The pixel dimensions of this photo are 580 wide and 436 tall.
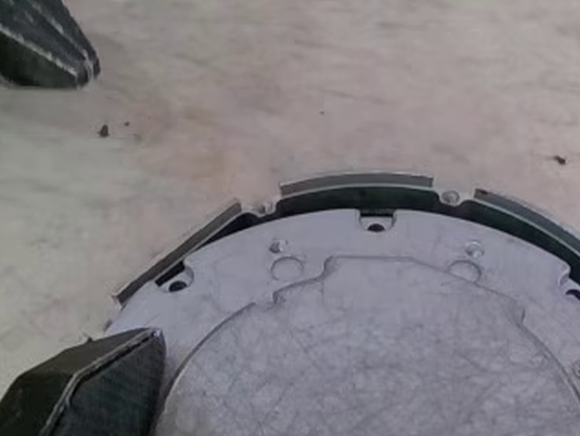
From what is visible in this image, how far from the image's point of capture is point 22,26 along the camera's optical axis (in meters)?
0.154

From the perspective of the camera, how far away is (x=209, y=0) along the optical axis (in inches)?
8.20

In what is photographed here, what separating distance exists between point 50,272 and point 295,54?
8.5 cm

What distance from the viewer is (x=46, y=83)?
16.4 centimetres

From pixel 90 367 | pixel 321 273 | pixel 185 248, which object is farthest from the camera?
pixel 185 248

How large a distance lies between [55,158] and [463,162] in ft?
0.301

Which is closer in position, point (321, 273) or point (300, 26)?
point (321, 273)

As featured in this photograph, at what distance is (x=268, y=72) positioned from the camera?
18.7 centimetres

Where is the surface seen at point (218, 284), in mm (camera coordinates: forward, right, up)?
(105, -10, -10)

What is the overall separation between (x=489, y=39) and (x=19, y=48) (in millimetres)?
114

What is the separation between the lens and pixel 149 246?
15.0cm

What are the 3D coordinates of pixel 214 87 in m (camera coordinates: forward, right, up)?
(0.184, -0.018, 0.032)

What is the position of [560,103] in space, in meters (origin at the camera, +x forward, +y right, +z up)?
(0.174, 0.066, 0.028)

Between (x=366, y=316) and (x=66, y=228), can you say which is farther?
(x=66, y=228)

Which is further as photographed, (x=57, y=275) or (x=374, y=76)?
(x=374, y=76)

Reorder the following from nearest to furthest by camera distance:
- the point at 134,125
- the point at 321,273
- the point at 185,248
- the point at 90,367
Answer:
the point at 90,367, the point at 321,273, the point at 185,248, the point at 134,125

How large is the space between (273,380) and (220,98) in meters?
0.103

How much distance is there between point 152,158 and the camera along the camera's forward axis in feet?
0.551

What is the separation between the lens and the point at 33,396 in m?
0.072

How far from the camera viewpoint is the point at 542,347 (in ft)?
0.303

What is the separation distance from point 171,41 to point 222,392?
0.126m

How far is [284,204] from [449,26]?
9.6cm

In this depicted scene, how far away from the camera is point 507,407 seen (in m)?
0.086
